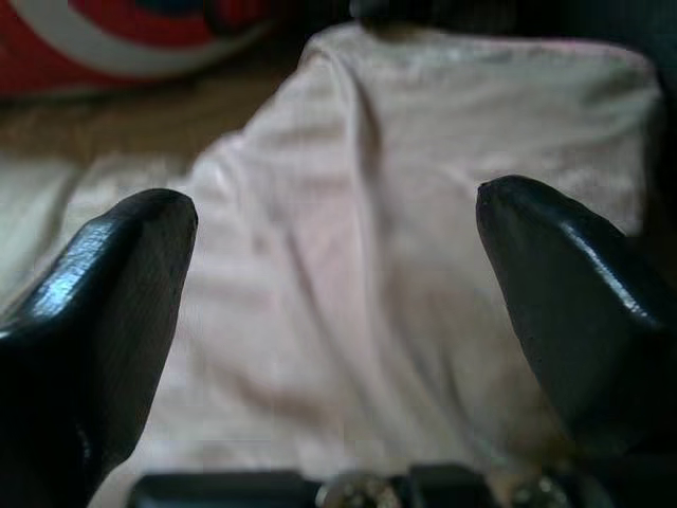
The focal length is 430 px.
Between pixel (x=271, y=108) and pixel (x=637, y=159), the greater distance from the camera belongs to pixel (x=271, y=108).
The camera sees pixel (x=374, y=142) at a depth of 35.9 cm.
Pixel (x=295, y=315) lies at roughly 25.8 cm from the camera.
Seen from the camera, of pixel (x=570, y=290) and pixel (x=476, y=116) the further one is pixel (x=476, y=116).
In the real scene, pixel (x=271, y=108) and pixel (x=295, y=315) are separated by 25.4 cm, point to point.
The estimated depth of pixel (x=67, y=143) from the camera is 58.1 cm.
